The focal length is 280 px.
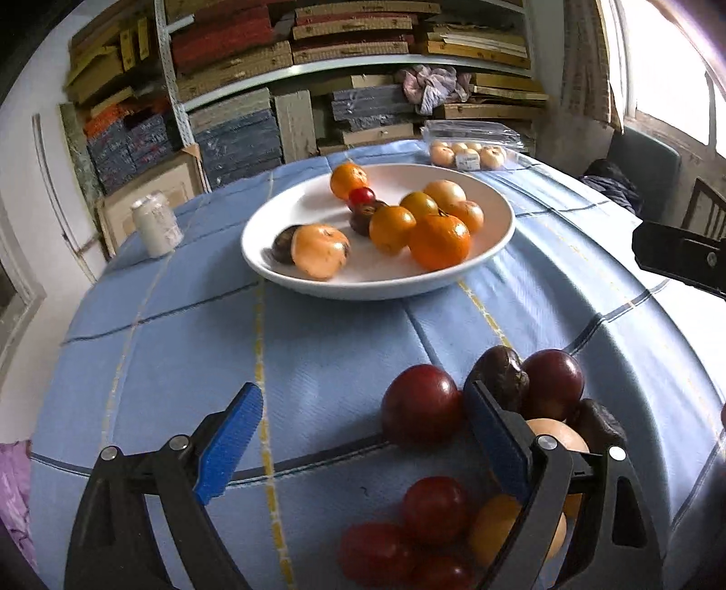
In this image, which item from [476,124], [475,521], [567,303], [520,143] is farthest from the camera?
[476,124]

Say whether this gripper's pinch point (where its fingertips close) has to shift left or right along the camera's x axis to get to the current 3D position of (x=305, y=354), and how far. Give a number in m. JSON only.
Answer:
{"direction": "left", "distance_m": 0.038}

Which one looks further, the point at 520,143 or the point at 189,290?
the point at 520,143

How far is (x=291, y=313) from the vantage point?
20.5cm

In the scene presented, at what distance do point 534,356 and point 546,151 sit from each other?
5.827ft

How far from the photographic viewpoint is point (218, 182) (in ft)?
3.645

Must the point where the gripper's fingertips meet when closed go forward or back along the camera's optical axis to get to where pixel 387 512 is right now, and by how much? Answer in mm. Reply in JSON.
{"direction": "back", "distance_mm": 26}

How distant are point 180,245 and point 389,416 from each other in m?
0.387

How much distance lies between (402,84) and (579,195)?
1.148m

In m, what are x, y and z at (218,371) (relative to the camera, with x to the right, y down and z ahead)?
(-0.103, 0.044, 0.174)

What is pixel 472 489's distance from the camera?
106mm

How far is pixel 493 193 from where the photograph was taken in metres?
0.248

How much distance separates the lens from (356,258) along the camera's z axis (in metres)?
0.233

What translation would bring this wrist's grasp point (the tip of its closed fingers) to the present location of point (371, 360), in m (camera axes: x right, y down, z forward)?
(0.004, -0.003, 0.038)

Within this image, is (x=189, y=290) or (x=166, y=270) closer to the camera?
(x=189, y=290)

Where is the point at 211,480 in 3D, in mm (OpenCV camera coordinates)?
(-45, 50, 61)

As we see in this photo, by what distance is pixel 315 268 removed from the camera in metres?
0.195

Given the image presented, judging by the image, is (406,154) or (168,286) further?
(406,154)

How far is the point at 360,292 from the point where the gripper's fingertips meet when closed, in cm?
5.7

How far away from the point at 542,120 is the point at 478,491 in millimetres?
1860

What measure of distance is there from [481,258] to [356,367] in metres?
0.104

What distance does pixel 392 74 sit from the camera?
1.048 metres

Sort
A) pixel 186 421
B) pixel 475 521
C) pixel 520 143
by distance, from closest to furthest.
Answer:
1. pixel 475 521
2. pixel 186 421
3. pixel 520 143

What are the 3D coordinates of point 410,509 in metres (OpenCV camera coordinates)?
(0.018, 0.078, 0.087)

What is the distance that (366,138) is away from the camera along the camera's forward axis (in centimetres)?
113.7

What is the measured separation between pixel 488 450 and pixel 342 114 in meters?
1.351

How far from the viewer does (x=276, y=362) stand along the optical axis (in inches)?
6.87
